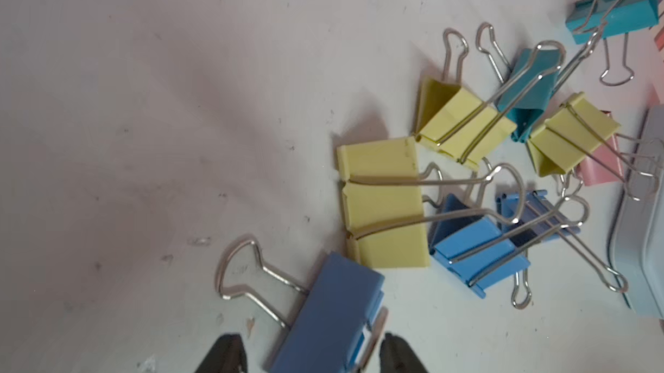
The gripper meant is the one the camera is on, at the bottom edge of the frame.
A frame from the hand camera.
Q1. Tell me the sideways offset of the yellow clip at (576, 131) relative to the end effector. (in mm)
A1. My estimate is 176 millimetres to the right.

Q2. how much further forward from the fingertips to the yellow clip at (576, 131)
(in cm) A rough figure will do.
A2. 16 centimetres in the pointing direction.

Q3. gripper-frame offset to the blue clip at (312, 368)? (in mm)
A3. Go 2 millimetres to the right, 33 millimetres down and 19 millimetres forward.

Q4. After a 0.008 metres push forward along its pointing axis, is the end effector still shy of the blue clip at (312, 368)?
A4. Yep

